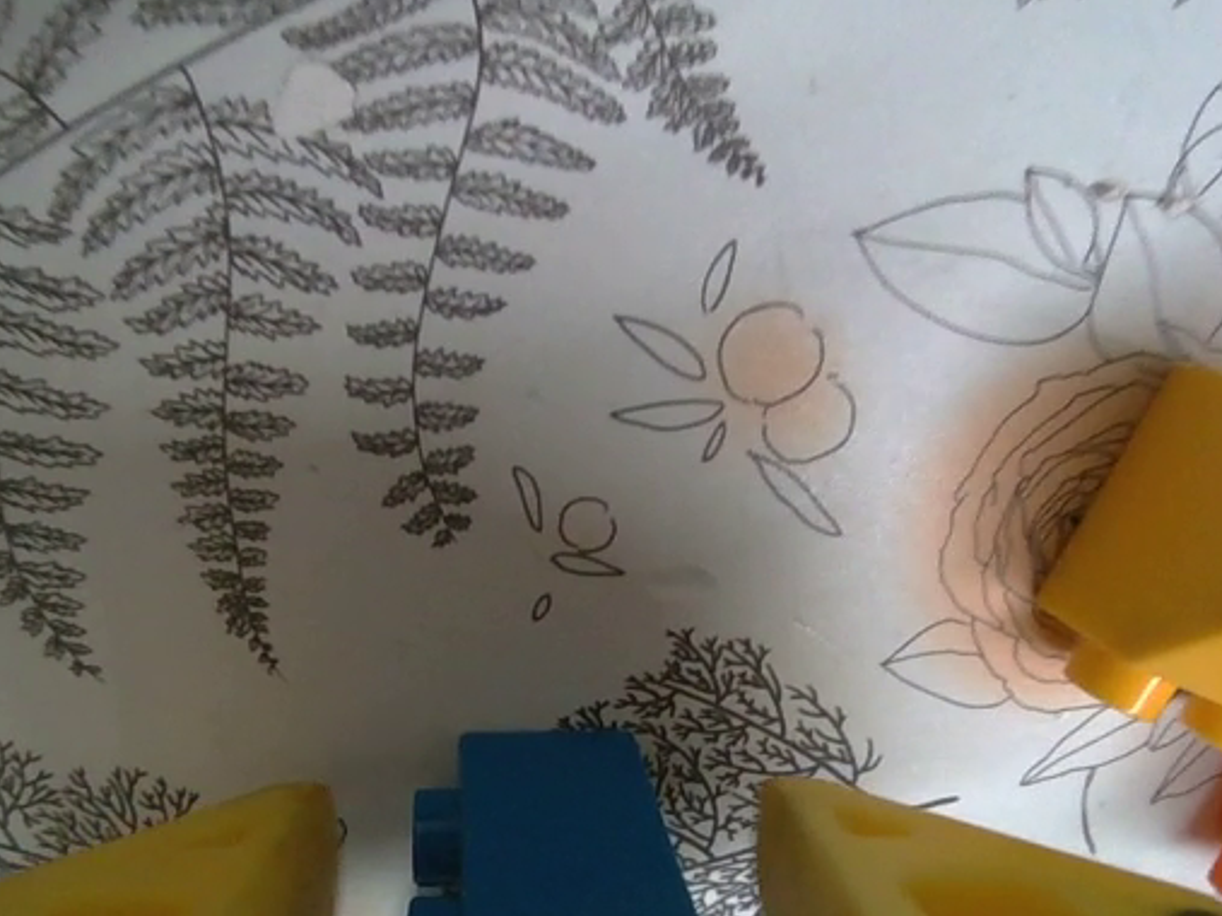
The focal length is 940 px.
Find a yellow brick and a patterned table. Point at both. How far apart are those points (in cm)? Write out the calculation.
Yellow brick: pixel (1177, 553), depth ≈ 8.7 cm
Patterned table: pixel (230, 263), depth ≈ 8.5 cm
Offset across the image ≈ 9.2 cm
Depth offset = 8.7 − 8.5 = 0.2 cm
Total distance = √(offset across the image² + depth offset²) = √(9.2² + 0.2²) = 9.2 cm
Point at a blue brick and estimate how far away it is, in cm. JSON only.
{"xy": [562, 897], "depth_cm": 7.6}
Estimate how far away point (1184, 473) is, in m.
0.09
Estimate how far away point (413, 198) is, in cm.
8.5
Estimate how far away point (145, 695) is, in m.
0.10
